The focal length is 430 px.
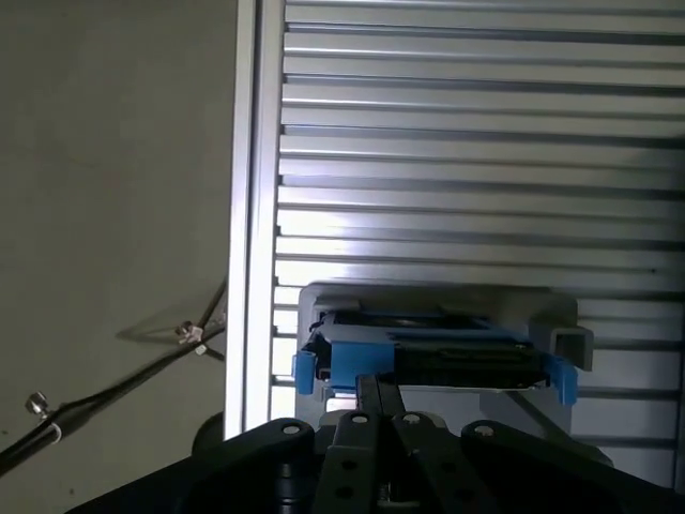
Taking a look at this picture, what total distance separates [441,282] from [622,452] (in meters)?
0.200

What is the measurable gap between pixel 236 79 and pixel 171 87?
0.954 metres

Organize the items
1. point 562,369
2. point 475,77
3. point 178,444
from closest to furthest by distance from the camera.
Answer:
point 562,369 < point 475,77 < point 178,444

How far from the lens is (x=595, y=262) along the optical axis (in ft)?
1.107

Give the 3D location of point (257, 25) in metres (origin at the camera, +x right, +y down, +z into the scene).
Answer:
(-0.069, -0.193, 0.341)

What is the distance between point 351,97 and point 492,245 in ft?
0.534

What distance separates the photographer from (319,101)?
33.8cm

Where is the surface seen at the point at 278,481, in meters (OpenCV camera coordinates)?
(-0.016, 0.055, 0.105)

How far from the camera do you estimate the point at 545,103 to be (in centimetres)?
33.3

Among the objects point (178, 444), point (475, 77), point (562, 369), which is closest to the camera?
point (562, 369)

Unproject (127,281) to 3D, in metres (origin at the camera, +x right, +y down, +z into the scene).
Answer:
(-0.587, 0.050, 1.156)

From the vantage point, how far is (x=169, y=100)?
3.771 feet

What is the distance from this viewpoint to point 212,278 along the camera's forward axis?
114.6cm

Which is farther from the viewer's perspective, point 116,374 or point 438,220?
point 116,374

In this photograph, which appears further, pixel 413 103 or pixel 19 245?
pixel 19 245

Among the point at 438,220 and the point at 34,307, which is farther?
the point at 34,307

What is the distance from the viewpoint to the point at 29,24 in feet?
3.811

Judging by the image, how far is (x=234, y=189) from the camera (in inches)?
13.39

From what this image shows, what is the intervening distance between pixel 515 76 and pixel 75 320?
1246mm

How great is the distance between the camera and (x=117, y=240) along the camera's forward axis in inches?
45.52

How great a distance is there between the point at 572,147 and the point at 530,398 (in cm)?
20.3

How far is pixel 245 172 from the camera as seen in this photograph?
0.340 meters

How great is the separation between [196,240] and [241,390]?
88.1 cm
